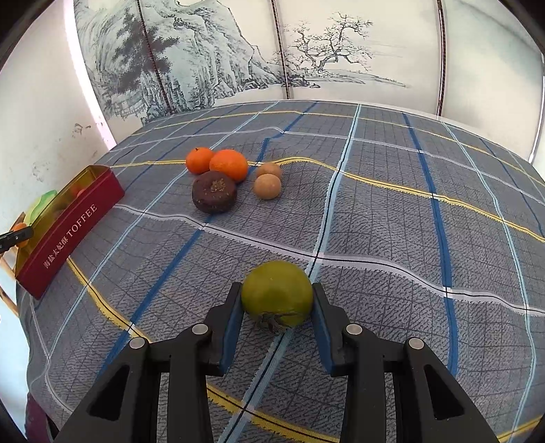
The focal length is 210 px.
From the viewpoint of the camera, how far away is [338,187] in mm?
188

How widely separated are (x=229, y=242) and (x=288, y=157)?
0.405ft

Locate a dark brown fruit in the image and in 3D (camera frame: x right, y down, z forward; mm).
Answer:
[214,192], at (-52, -27, 187)

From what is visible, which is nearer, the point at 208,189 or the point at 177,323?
the point at 177,323

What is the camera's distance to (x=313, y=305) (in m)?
0.100

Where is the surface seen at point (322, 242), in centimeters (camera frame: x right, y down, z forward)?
(3.7, 1.5, 15.6)

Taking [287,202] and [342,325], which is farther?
[287,202]

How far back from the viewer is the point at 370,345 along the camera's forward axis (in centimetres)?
6.3

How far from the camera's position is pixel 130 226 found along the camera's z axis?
21.2cm

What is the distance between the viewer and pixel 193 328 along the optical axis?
0.246 ft

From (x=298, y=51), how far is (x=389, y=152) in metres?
0.513

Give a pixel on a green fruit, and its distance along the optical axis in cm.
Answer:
(277, 293), 9.8 cm

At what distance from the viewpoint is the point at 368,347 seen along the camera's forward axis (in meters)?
0.062

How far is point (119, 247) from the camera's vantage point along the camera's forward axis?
189mm

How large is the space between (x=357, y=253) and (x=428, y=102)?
640 mm

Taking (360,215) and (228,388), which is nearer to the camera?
(228,388)

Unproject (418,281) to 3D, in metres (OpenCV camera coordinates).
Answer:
(0.100, 0.040, 0.118)

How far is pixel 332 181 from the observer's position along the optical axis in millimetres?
192
